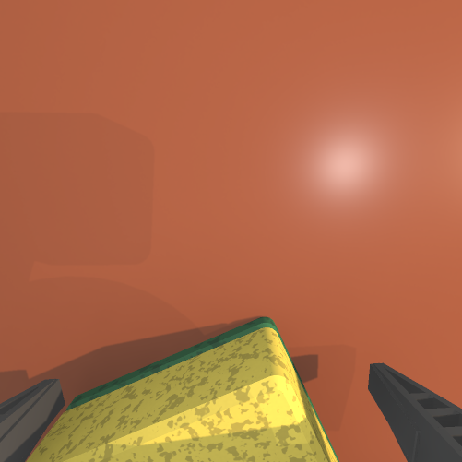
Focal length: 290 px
Shift needed to aim at the spot at (x=428, y=260), excluding any forward motion in meters? Number only. Count right and down as positive.
Answer: (0.066, -0.034)
Where does the spot at (x=101, y=221) sit, left or right, with respect to the gripper?
Answer: left
Would a move to the left bring the gripper in line with the spot at (x=7, y=23)?
Answer: yes
After a 0.025 m push forward along its pointing axis, is the end effector still shy of the spot at (x=101, y=221)?
Answer: no
Along the gripper's axis, how far is the spot at (x=7, y=23) ahead of the jaws in meters? Number only.
Answer: 0.010
